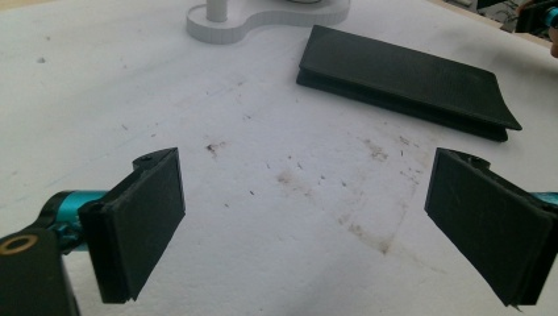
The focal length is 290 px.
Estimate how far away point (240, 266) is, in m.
0.137
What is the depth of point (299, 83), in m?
0.247
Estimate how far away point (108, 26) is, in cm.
26.1
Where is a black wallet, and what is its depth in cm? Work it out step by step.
Location: (411, 82)
Edge pixels: (304, 52), (508, 110)
Span in the image = √((508 − 304)² + (110 − 52)²) = 212 px
Physical span ≈ 18.2 cm
Distance = focal length × physical span ÷ span in the image = 290 × 18.2 ÷ 212 = 24.9 cm
